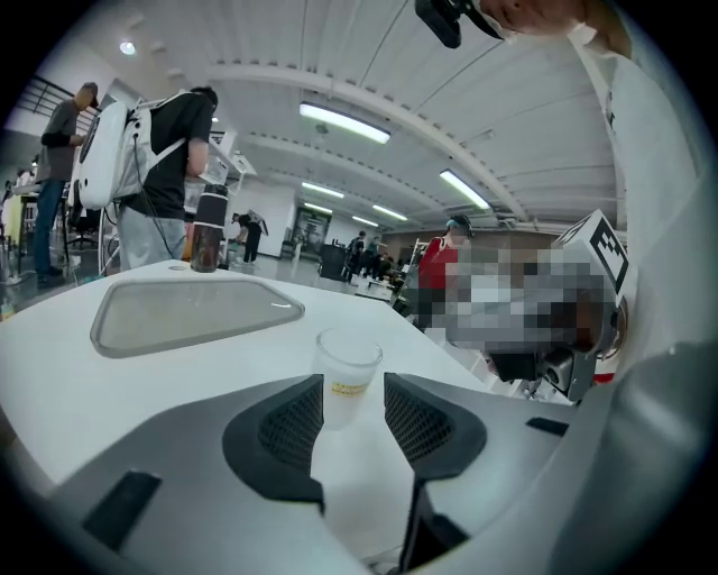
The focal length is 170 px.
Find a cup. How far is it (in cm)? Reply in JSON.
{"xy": [347, 373], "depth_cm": 11.2}
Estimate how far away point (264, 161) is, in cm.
356.2
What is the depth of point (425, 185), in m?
3.391
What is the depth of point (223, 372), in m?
0.145
